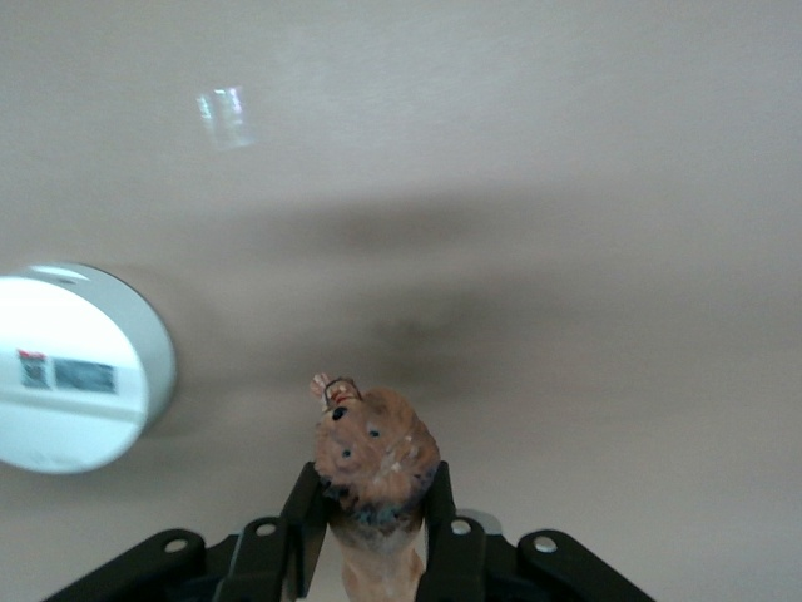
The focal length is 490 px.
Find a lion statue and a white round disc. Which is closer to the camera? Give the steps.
Lion statue: at (376, 455), depth ≈ 12.8 cm
White round disc: at (77, 366), depth ≈ 27.2 cm
Compare the depths: 12.8 < 27.2
Closer: lion statue
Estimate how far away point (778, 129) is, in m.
0.269
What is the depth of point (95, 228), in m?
0.277
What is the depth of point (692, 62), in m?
0.257
